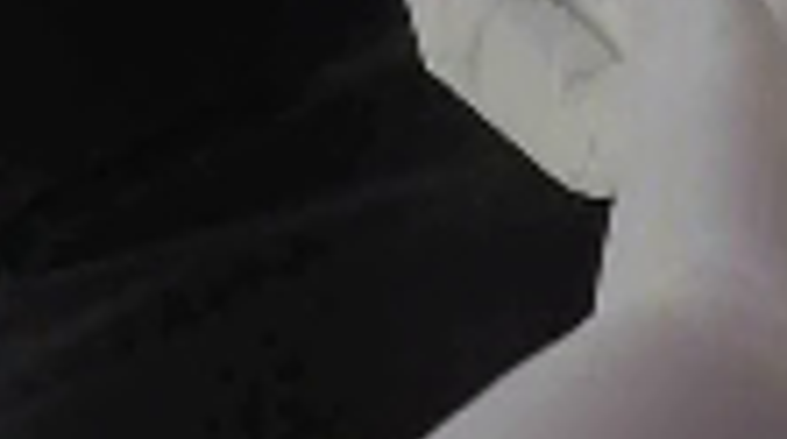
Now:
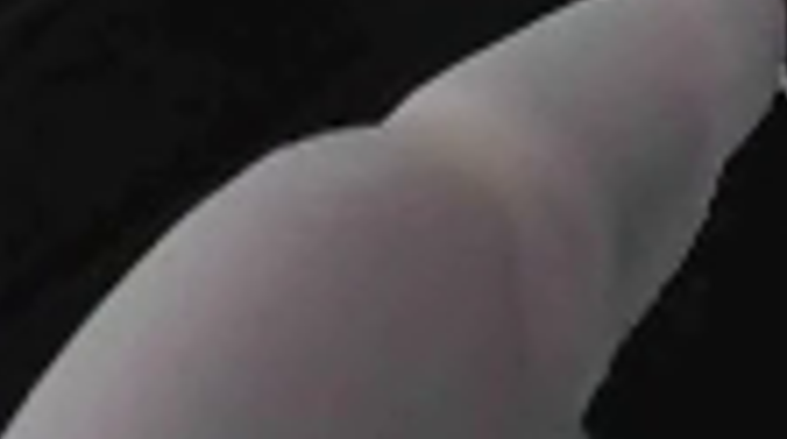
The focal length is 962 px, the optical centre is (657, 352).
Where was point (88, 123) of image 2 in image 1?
[390, 347]
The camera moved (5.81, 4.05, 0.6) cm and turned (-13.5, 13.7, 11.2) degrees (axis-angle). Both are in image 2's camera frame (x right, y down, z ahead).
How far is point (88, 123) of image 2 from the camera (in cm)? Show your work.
Match in image 1: (390, 347)
Lens distortion: too large to triangulate
Depth by eye ≈ 89.9 cm
